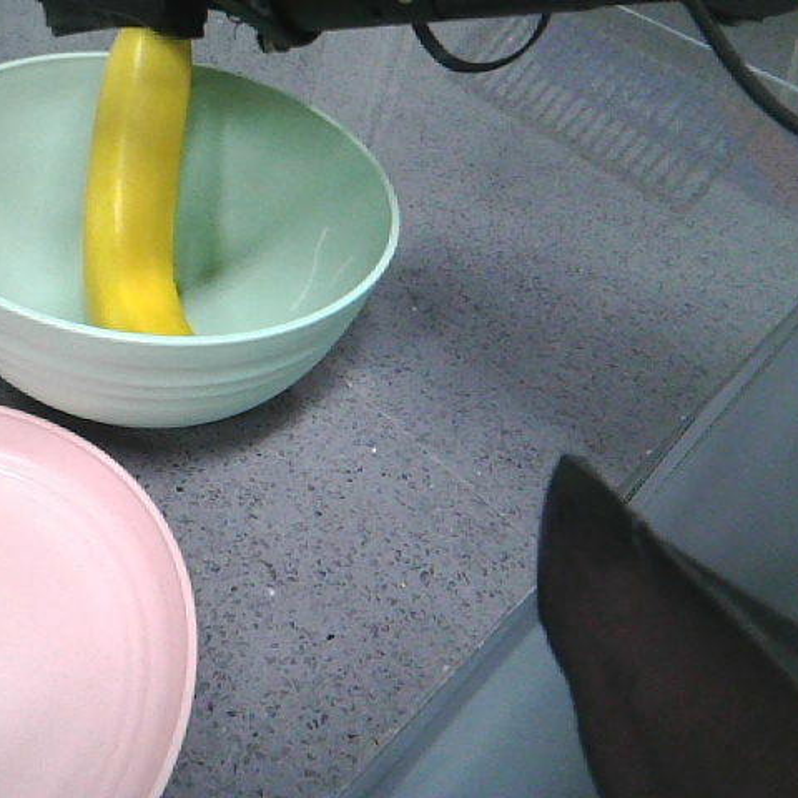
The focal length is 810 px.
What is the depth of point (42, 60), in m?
0.367
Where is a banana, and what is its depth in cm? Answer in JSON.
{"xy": [135, 183], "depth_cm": 33.9}
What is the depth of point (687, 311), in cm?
49.1
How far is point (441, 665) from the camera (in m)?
0.298
